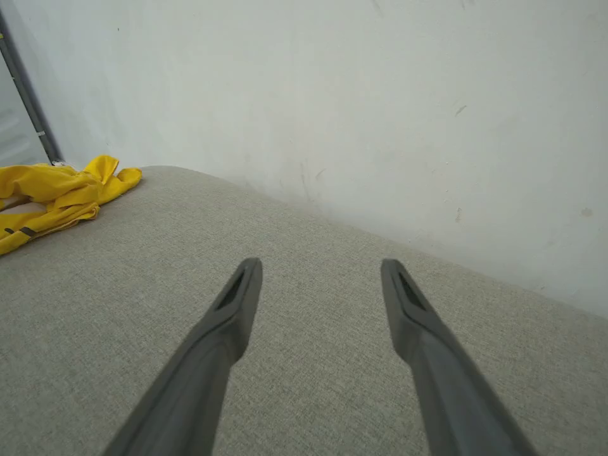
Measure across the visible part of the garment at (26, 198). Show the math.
Physical size ≈ 7.9 cm
Edges: (18, 165), (36, 237)
Apparent size = √((36 - 18)² + (237 - 165)²) = 74 px
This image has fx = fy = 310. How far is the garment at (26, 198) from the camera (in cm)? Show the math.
Depth = focal length · physical size / apparent size = 310 · 7.9 / 74 = 33.1 cm
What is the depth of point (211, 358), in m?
0.07
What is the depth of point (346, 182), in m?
0.50
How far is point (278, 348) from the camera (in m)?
0.21
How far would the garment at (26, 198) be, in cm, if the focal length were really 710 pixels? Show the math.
Depth = focal length · physical size / apparent size = 710 · 7.9 / 74 = 75.8 cm
